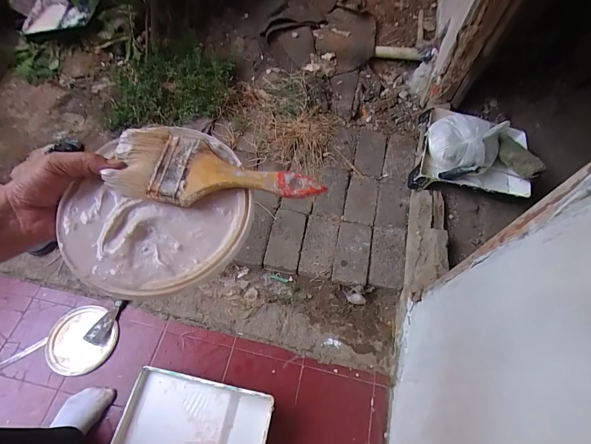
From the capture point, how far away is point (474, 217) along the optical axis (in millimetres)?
1022

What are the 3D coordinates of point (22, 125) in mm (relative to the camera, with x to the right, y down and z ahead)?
(-1028, -364, 1217)

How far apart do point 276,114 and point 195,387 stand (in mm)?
984

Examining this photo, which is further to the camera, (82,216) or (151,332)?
(151,332)

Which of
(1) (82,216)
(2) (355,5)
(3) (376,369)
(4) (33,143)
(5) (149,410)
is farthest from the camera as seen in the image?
(2) (355,5)

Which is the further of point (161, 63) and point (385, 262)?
point (161, 63)

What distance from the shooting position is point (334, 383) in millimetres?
879

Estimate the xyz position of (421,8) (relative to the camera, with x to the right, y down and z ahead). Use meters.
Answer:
(0.551, -0.932, 1.409)

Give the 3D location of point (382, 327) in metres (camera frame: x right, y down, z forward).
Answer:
(0.258, 0.314, 0.959)

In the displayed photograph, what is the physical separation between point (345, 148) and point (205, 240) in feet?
3.310

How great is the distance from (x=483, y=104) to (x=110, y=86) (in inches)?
56.98

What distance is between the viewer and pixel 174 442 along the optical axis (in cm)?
77.5

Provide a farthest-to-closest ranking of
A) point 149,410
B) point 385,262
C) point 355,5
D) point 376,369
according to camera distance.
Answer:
point 355,5, point 385,262, point 376,369, point 149,410

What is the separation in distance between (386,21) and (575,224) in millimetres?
1264

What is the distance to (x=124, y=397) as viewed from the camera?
833 mm

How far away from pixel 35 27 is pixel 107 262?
5.238ft

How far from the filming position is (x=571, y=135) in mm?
1199

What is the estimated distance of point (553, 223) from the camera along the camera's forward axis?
1.407 feet

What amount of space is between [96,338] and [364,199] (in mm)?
916

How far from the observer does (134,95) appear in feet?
4.150

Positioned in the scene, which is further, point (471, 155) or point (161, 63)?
point (161, 63)

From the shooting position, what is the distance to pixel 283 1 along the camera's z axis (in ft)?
4.478

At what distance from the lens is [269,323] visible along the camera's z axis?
3.125 ft
